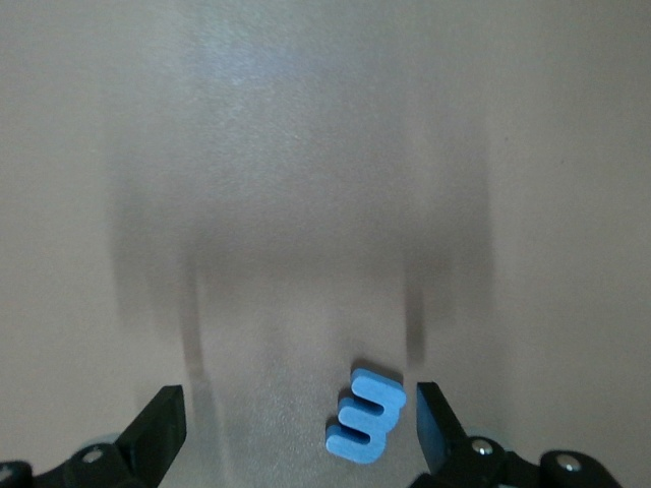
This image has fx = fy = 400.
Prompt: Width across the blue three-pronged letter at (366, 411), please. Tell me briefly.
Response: The breadth of the blue three-pronged letter at (366, 411) is about 2.4 cm.

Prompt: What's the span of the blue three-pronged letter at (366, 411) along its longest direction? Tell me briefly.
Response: Measured along its longest side, the blue three-pronged letter at (366, 411) is about 3.8 cm.

